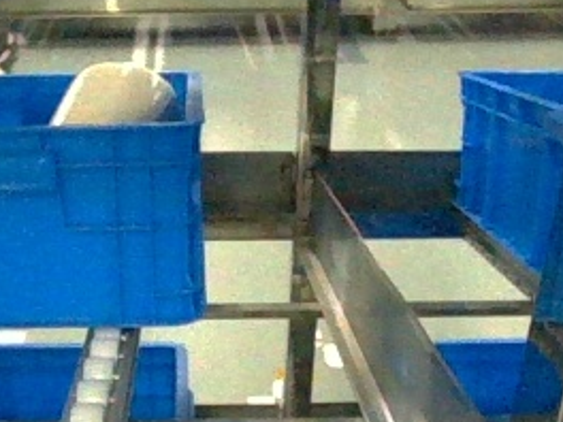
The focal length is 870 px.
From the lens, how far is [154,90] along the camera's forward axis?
2.876 feet

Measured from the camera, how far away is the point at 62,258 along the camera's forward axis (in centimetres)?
65.6

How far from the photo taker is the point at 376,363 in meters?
0.688

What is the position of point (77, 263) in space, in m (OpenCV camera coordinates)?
(-0.158, 0.041, 0.659)

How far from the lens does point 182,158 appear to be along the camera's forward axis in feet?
2.095

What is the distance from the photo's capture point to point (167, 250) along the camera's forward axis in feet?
2.175

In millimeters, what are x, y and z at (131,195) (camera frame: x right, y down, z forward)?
(-114, -12, 645)

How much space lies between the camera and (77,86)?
3.081 ft

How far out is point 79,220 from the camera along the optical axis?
0.647 meters

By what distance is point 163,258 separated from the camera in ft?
2.181

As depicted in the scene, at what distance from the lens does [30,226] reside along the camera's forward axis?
64.4 cm
